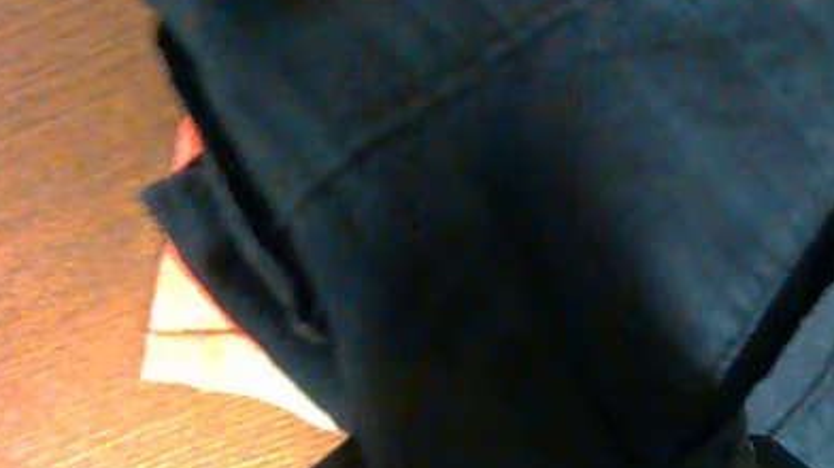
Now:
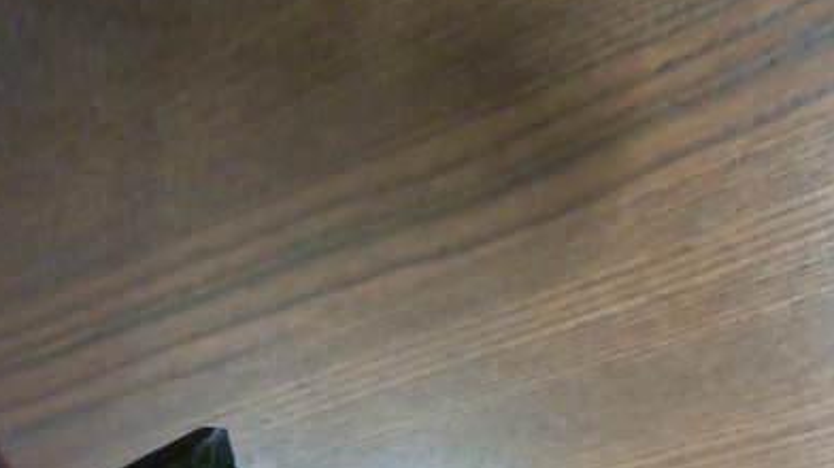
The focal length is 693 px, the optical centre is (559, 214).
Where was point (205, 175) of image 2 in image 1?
out of view
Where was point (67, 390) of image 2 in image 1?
out of view
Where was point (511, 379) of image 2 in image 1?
out of view
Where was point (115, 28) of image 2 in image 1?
out of view
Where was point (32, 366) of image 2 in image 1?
out of view
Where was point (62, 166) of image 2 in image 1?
out of view
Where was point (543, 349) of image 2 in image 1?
out of view
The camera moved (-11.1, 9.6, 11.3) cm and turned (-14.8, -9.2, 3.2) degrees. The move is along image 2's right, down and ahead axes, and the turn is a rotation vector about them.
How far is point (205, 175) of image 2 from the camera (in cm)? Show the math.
Match in image 1: out of view, so can't triangulate
Depth by eye ≈ 18.6 cm
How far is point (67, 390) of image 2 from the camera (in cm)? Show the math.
Match in image 1: out of view, so can't triangulate
Depth by eye ≈ 22.0 cm
